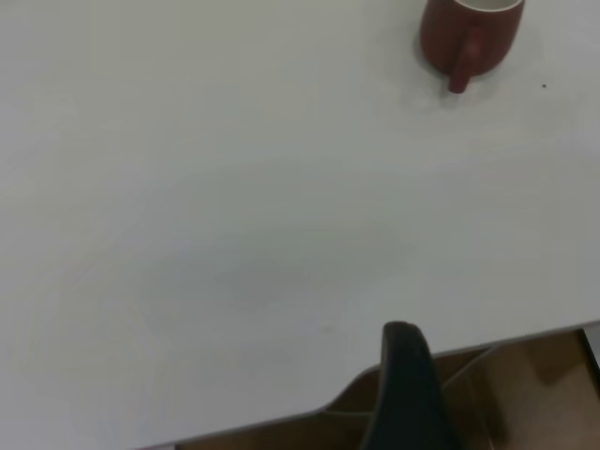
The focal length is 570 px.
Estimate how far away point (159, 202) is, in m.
0.52
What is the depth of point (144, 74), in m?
0.58
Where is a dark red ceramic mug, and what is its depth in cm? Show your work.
Location: (467, 35)
Endpoints: (422, 46), (510, 46)
Apparent span = 510 - 422 = 88 px
Actual span ≈ 8.3 cm
Depth = focal length · actual span / apparent span = 570 · 8.3 / 88 = 53.8 cm
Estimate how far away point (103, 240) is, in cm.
49.9
